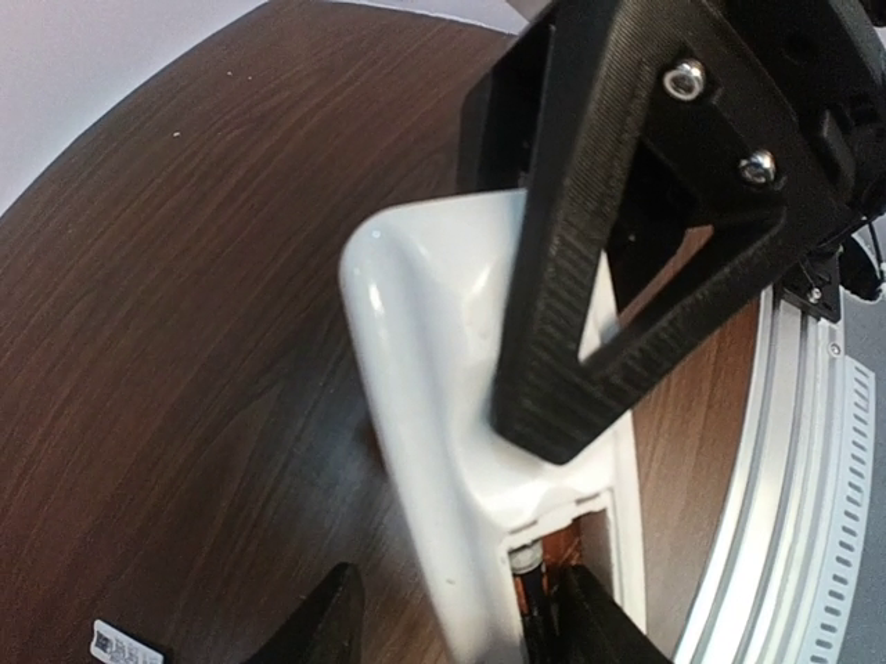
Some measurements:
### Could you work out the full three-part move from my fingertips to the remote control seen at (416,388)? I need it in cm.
The hand-frame displacement from the fingertips to the remote control seen at (416,388) is 0.7 centimetres to the left, 5.2 centimetres up and 0.2 centimetres back.

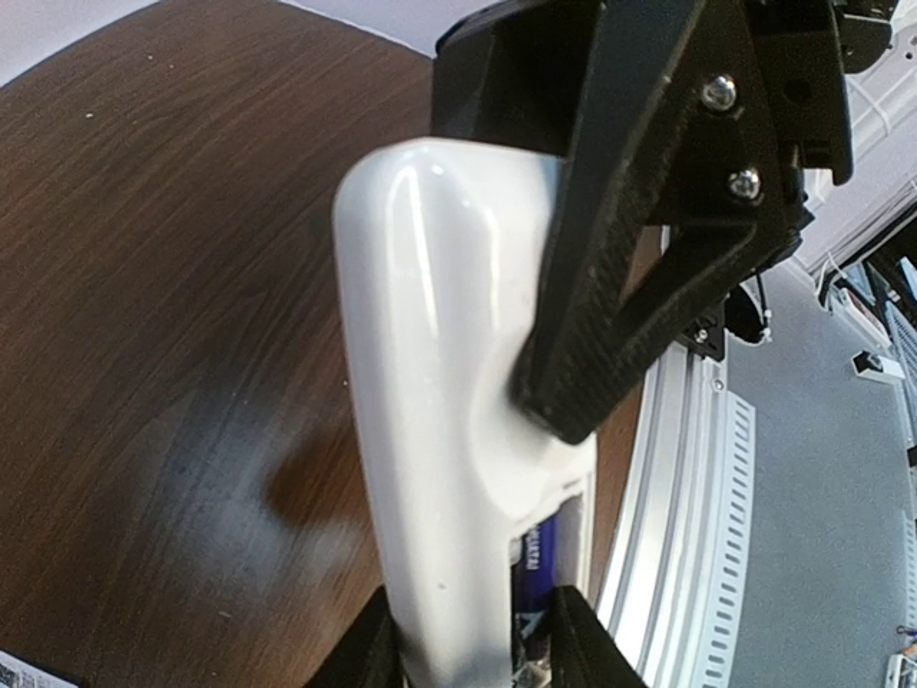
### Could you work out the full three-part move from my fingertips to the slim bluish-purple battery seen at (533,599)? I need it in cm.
The hand-frame displacement from the fingertips to the slim bluish-purple battery seen at (533,599) is 1.0 centimetres to the right, 1.3 centimetres up and 0.8 centimetres back.

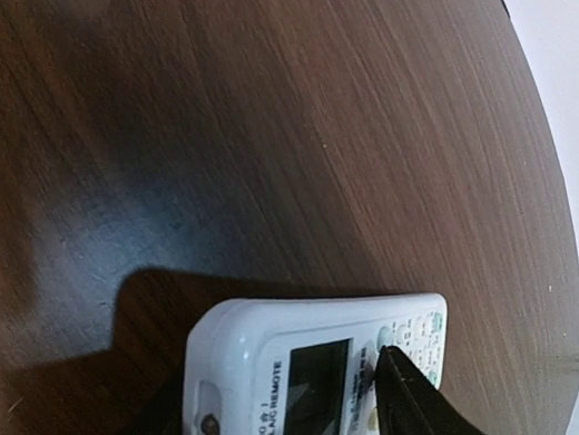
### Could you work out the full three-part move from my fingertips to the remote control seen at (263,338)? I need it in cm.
The hand-frame displacement from the fingertips to the remote control seen at (263,338) is 0.7 centimetres to the left, 2.9 centimetres up and 1.4 centimetres back.

